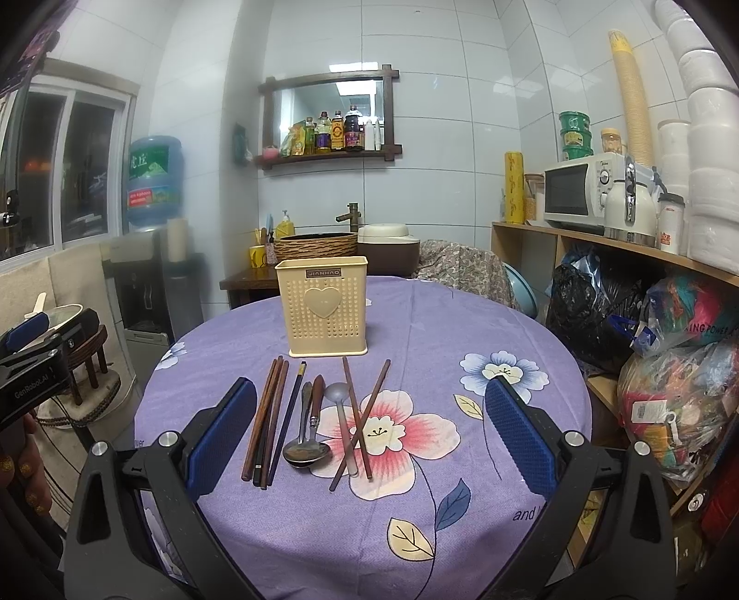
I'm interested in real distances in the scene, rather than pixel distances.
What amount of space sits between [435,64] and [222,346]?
1.68 meters

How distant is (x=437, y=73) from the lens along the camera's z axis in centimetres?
118.0

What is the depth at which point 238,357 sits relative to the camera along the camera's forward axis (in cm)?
44.9

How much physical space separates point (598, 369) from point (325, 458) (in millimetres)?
809

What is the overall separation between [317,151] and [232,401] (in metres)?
1.44

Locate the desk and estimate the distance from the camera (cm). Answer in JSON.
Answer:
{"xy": [508, 323], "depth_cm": 55.3}

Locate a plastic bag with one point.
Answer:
(693,319)

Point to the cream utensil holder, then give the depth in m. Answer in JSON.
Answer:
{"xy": [322, 308], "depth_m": 0.439}

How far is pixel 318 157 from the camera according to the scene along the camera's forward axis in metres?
1.30

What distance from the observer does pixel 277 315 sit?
2.128ft

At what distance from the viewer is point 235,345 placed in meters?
0.50

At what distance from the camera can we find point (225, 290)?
1.08 m

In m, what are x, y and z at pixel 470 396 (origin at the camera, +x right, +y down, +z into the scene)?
(0.132, 0.130, 0.344)

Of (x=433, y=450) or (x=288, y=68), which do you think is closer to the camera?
(x=433, y=450)

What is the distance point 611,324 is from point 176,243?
4.738 ft

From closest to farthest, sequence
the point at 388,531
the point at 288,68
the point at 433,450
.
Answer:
1. the point at 388,531
2. the point at 433,450
3. the point at 288,68

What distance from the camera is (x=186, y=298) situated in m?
1.06

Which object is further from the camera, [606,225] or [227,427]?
[606,225]

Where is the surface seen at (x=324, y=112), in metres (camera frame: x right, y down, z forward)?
(-0.239, -0.952, 1.223)

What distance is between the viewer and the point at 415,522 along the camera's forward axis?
0.18 m

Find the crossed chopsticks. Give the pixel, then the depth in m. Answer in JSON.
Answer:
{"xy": [358, 425], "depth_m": 0.304}
